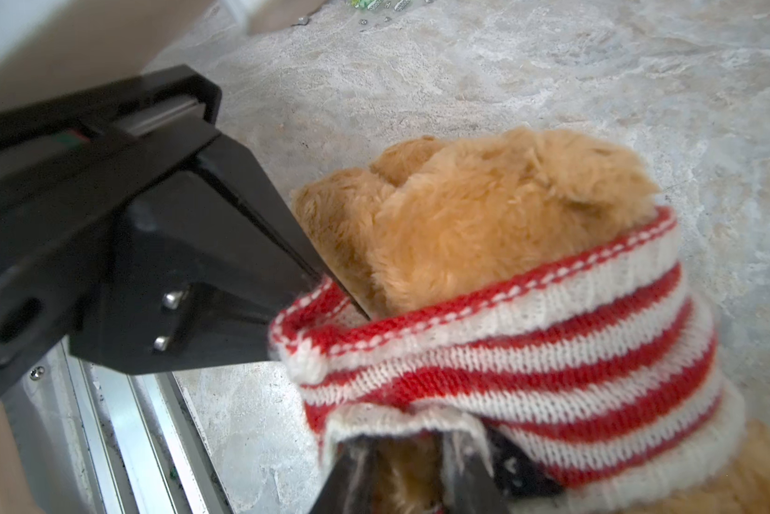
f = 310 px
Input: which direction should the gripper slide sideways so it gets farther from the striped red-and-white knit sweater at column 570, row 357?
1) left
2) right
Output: 1
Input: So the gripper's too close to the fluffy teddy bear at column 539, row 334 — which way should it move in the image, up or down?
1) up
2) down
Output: 2
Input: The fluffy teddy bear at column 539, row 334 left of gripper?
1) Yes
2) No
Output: 2
